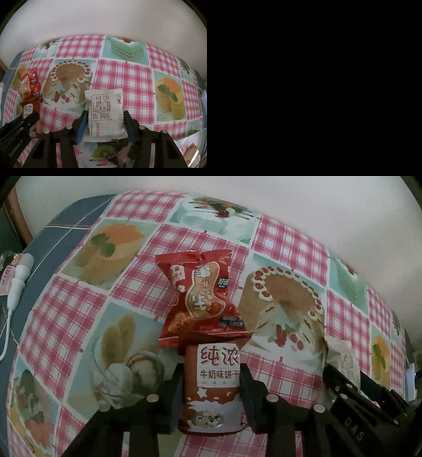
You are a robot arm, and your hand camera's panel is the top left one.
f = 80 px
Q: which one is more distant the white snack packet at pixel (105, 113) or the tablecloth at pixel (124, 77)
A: The tablecloth, by depth.
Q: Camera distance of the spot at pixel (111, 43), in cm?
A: 17.2 centimetres from the camera.
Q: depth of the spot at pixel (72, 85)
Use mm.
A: I'd say 144 millimetres.
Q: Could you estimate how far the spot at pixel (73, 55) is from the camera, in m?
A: It's 0.169 metres away.
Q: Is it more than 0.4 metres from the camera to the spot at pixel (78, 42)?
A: no
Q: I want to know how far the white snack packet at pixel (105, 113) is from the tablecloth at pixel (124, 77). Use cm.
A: Around 8.1 centimetres.
